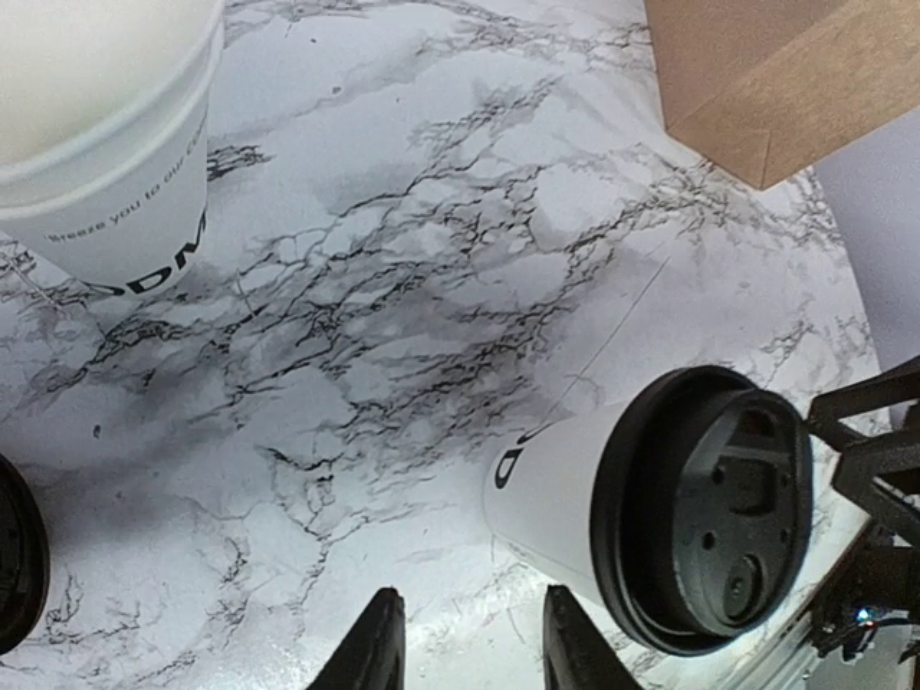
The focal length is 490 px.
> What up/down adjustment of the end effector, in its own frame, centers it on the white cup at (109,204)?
Up: 8.2 cm.
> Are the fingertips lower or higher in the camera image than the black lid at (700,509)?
Lower.
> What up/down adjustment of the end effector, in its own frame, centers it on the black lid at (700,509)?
Up: 0.9 cm.
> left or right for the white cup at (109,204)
Left.
